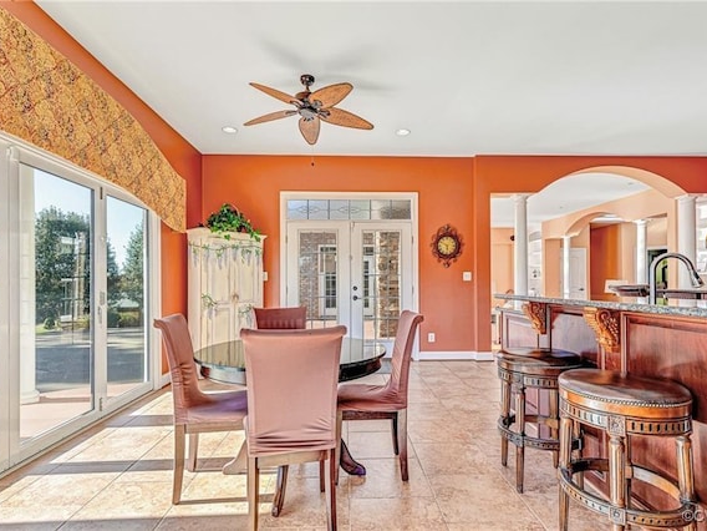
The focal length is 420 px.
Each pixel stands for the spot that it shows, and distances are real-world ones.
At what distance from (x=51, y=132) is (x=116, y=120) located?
0.86m

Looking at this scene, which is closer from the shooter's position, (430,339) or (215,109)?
(215,109)

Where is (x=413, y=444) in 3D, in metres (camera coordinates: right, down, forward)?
(0.42, 1.24, 2.92)

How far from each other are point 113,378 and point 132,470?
141 centimetres

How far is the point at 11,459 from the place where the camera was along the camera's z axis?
255 cm

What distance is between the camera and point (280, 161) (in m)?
5.66

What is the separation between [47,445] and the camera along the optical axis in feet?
9.38

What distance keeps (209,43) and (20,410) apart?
106 inches

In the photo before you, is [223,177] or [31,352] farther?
[223,177]

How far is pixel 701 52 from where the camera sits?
3009 mm

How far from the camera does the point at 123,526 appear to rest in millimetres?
1996

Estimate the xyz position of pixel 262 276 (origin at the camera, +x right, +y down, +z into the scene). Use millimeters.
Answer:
(-1168, 135, 5393)

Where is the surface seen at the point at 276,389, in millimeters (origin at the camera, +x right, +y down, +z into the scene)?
(-317, 514, 1749)

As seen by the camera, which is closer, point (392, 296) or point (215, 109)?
point (215, 109)

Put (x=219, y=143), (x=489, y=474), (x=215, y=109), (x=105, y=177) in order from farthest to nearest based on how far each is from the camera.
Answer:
(x=219, y=143) > (x=215, y=109) > (x=105, y=177) > (x=489, y=474)

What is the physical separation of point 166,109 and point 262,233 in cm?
195

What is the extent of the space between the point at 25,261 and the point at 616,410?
11.0 ft

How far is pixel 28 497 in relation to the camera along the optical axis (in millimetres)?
2244

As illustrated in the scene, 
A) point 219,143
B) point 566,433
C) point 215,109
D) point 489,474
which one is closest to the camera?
point 566,433

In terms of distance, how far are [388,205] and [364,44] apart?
9.67ft

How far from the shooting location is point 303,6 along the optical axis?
255cm

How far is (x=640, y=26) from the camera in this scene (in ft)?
8.90

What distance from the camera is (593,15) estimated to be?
8.52ft
